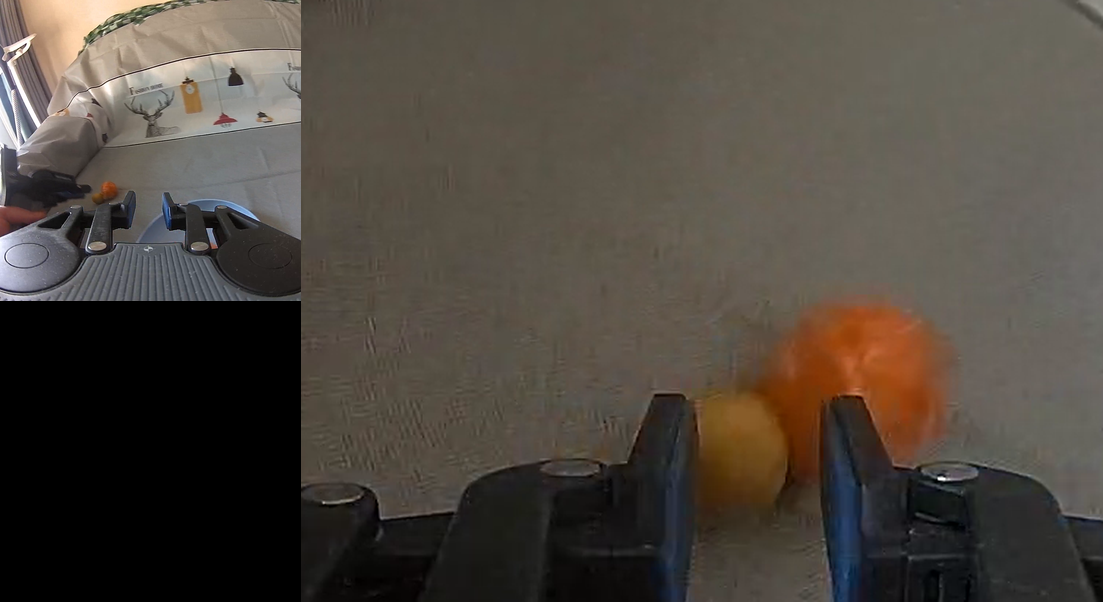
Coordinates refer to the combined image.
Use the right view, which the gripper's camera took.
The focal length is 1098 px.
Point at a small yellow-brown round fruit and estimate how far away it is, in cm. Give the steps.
Location: (739, 448)
Edges: (738, 388), (744, 512)
Size in the image = sqrt((744 - 738)^2 + (512 - 388)^2) = 124 px
Physical size: about 2.3 cm
Distance = focal length * physical size / size in the image = 1098 * 2.3 / 124 = 20.4 cm
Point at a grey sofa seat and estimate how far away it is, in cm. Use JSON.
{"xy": [535, 118], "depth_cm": 23.2}
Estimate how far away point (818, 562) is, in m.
0.211
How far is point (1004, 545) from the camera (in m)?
0.090
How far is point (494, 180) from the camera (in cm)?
21.7
